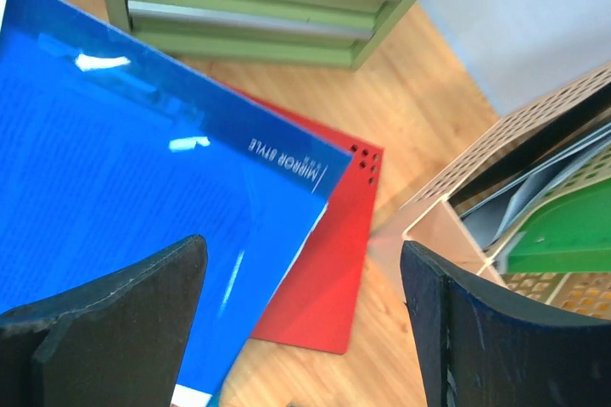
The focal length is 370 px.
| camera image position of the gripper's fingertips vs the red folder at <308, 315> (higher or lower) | higher |
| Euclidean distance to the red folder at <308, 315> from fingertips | 235 millimeters |
